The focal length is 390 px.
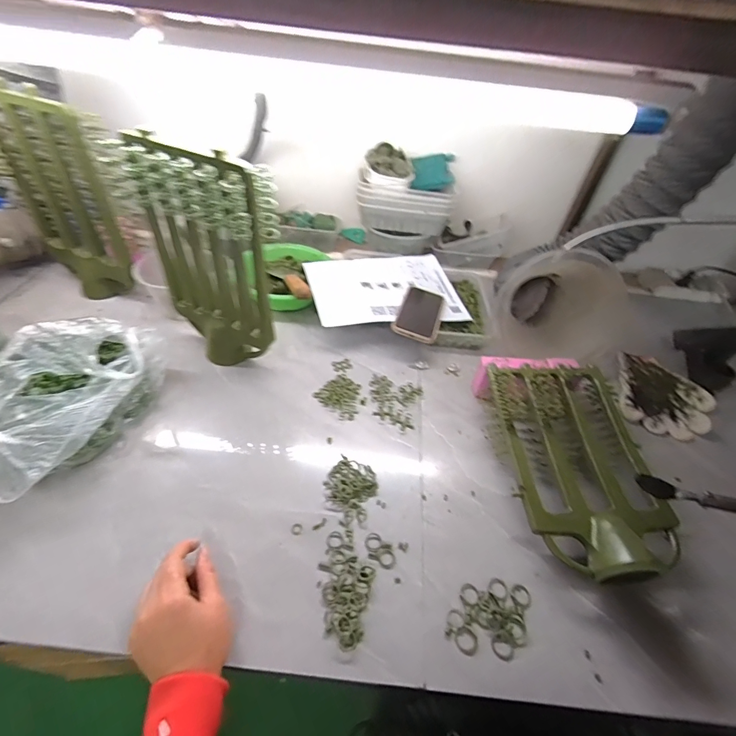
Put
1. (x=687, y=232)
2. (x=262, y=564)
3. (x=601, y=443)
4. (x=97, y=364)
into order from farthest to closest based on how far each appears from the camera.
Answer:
(x=687, y=232)
(x=601, y=443)
(x=97, y=364)
(x=262, y=564)

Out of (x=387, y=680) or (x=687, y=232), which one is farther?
(x=687, y=232)

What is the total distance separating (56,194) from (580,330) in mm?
1004

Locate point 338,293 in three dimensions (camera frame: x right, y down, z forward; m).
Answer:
(-0.058, -0.143, 0.743)

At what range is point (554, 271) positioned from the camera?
71.5cm

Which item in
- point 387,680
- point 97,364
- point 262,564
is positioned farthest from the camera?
point 97,364

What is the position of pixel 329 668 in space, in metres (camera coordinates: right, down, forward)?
(-0.039, 0.300, 0.385)

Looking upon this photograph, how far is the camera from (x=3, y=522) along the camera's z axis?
0.46 metres

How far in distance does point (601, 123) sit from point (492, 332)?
0.33m

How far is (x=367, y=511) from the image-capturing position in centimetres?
50.4

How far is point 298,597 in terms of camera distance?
42.8 centimetres

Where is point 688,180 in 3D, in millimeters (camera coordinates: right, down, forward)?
(561, -329, 676)

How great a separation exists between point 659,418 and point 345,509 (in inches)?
21.94

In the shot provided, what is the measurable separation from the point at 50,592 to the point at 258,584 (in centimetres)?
21.2

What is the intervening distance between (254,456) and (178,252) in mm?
335

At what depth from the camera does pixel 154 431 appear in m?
0.57

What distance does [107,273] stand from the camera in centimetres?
73.5

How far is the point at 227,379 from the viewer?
0.66 metres

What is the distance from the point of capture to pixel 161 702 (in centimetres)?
32.8

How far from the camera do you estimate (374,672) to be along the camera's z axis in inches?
15.19

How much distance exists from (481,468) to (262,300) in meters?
0.41

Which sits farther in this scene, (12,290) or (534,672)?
(12,290)

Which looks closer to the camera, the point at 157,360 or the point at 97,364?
the point at 97,364
